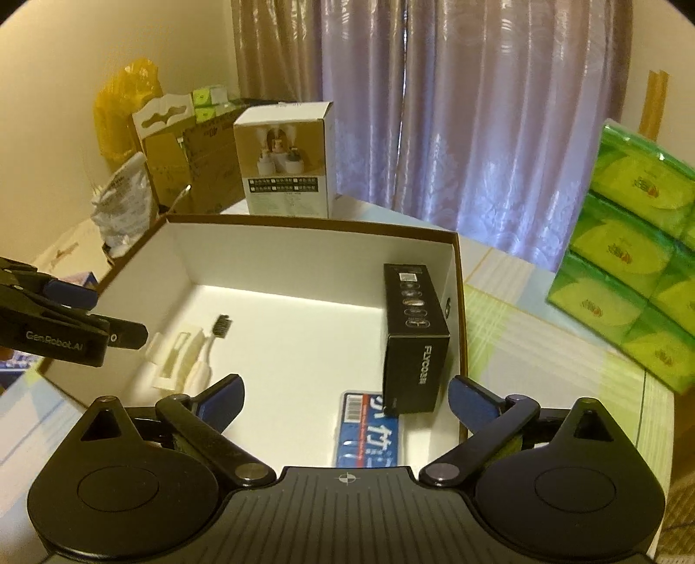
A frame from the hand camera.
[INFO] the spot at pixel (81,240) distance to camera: 43.2 in.
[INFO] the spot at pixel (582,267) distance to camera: 12.7 in.
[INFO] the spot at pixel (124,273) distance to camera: 11.6 in.
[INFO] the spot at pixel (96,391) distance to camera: 10.1 in.
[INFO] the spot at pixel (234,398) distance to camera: 4.6 in.
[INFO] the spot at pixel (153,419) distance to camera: 3.0 in.
